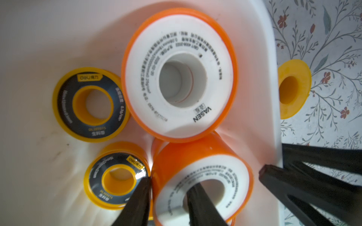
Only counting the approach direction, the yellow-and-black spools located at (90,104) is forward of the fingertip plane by 3.5 cm.
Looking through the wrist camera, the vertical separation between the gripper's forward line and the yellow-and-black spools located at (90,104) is 4.6 cm up.
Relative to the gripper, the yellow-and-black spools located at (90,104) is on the left.
